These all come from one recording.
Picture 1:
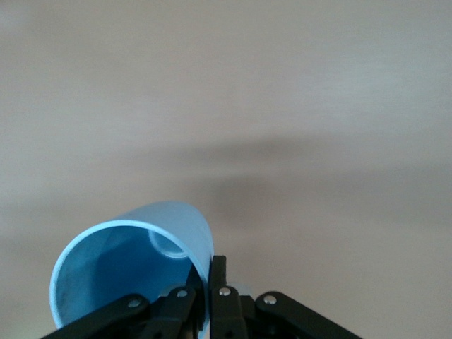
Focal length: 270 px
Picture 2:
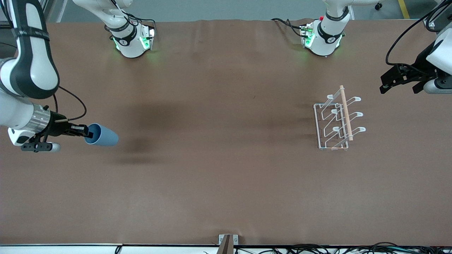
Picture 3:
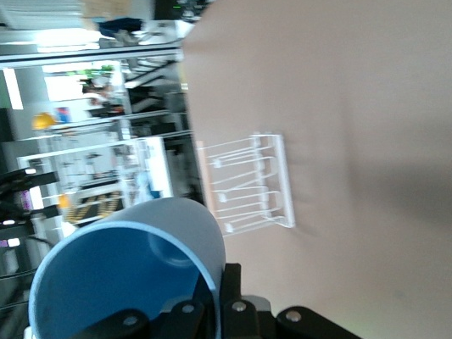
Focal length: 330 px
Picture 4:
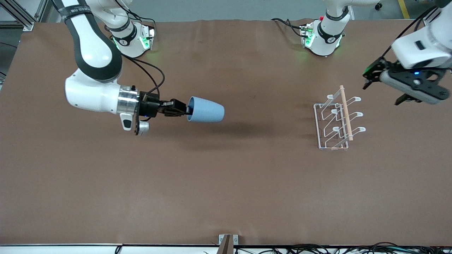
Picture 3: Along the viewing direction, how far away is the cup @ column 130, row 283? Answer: About 20.1 centimeters from the camera.
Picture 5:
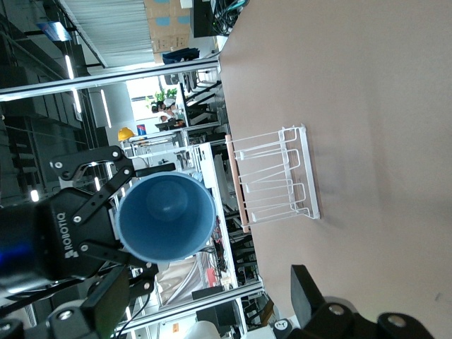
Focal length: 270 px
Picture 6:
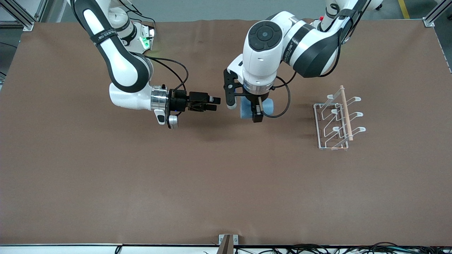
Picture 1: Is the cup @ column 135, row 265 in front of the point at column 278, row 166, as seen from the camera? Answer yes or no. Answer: Yes
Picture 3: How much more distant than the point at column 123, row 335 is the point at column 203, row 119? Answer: Something like 118.1 centimeters.
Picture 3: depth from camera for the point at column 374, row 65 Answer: Around 46.5 centimeters.
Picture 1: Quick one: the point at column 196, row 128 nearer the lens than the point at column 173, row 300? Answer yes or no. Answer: No
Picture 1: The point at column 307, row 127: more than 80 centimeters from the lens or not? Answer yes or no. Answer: No
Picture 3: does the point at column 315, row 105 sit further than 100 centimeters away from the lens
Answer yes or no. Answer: No
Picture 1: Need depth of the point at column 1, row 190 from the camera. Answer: 55.8 centimeters or so.
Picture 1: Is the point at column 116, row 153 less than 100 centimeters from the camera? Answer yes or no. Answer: Yes
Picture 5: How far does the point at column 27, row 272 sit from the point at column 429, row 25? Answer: Approximately 47.7 centimeters.
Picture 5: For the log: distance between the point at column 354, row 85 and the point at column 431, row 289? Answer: Somewhere around 32.7 centimeters.
